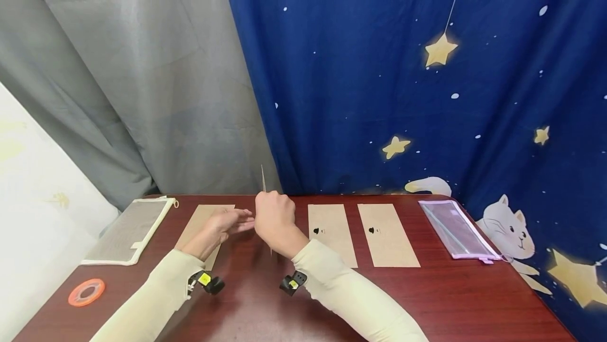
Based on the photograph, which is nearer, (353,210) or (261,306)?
(261,306)

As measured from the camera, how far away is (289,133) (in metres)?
0.54

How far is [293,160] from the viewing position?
0.60 meters

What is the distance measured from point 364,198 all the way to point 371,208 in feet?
0.16

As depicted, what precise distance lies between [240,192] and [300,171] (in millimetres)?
210

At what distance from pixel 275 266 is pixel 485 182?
0.60 meters

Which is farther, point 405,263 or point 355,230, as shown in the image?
point 355,230

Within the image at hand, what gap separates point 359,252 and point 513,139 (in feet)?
1.51

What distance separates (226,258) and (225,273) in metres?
0.04

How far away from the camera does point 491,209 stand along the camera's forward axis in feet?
1.93

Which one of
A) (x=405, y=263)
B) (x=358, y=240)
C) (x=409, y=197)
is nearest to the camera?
(x=405, y=263)

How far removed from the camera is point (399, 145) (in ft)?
1.95

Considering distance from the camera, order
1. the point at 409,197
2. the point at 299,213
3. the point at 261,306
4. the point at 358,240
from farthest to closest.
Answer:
the point at 409,197, the point at 299,213, the point at 358,240, the point at 261,306

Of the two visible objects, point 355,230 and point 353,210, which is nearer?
point 355,230

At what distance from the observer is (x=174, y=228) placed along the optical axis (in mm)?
593

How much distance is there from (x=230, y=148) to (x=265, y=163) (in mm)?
99

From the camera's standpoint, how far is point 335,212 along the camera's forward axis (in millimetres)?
657

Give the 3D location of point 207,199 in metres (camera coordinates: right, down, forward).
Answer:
(-0.306, 0.097, 0.674)

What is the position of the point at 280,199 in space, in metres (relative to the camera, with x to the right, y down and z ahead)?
(-0.050, 0.057, 0.398)

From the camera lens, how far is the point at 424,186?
71.4 cm

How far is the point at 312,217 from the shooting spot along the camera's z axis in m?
0.64

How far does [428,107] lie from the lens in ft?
1.75

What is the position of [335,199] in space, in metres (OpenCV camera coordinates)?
(0.084, 0.100, 0.708)
